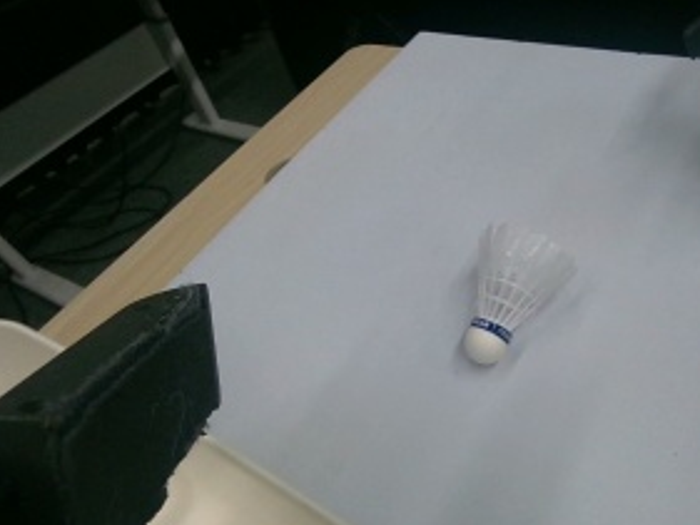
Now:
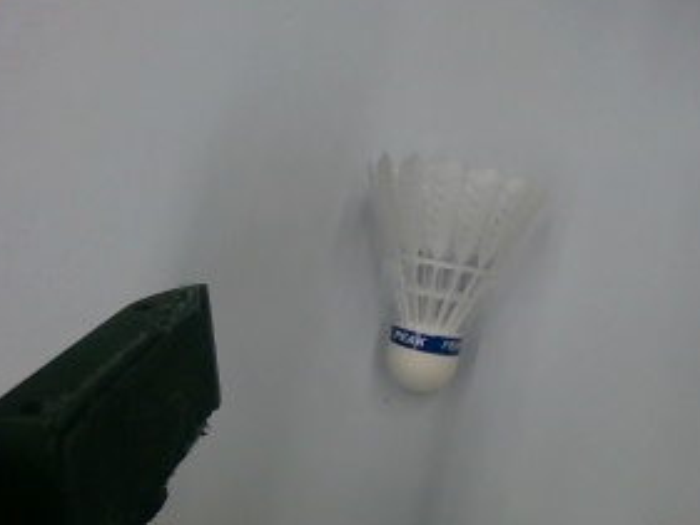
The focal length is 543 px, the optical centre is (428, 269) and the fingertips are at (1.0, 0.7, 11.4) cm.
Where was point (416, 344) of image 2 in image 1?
[484, 326]
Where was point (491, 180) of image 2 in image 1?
[543, 240]
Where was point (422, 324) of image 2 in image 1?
[490, 317]
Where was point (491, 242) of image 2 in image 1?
[538, 276]
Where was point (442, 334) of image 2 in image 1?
[500, 324]
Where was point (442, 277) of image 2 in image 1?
[506, 290]
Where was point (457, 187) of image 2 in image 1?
[524, 240]
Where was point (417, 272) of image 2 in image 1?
[493, 286]
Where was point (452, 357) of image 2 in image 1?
[504, 342]
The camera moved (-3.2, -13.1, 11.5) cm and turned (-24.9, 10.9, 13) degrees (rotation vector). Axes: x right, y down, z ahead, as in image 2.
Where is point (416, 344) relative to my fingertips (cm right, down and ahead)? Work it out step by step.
In image 1: (484, 326)
Lens distortion: small
With the camera's turn undone = (484, 326) rotated by (24.9, -10.9, -13) degrees = (364, 82)
Disparity in y = 82 - 344 = -262 px
Pixels from centre = 82 - 269 = -187 px
Depth = (focal length * move down - pixels from centre * move ahead) / disparity = (543 * (-13.1) - (-187) * 11.5) / (-262) = (-7113.3 - (-2150.5)) / (-262) = -4962.8 / (-262) = 18.9 cm
Right of the camera = (x - centre x) * depth / focal length = (416 - 428) * 18.9 / 543 = -0.4 cm
Down from the camera = (y - centre y) * depth / focal length = (344 - 269) * 18.9 / 543 = 2.6 cm
Offset = (right, down, depth) - fingertips = (-0.4, 2.6, 18.9) - (1.0, 0.7, 11.4) = (-1.4, 1.9, 7.5) cm
Between the fingers? no
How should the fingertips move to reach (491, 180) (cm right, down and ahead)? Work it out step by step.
In image 1: (543, 240)
Lens distortion: small
With the camera's turn undone = (543, 240) rotated by (24.9, -10.9, -13) degrees = (406, -31)
Disparity in y = -31 - 180 = -211 px
Pixels from centre = -31 - 269 = -300 px
Depth = (focal length * move down - pixels from centre * move ahead) / disparity = (543 * (-13.1) - (-300) * 11.5) / (-211) = (-7113.3 - (-3450)) / (-211) = -3663.3 / (-211) = 17.4 cm
Right of the camera = (x - centre x) * depth / focal length = (491 - 428) * 17.4 / 543 = 2.0 cm
Down from the camera = (y - centre y) * depth / focal length = (180 - 269) * 17.4 / 543 = -2.9 cm
Offset = (right, down, depth) - fingertips = (2.0, -2.9, 17.4) - (1.0, 0.7, 11.4) = (1.0, -3.6, 6.0) cm
Between the fingers? no
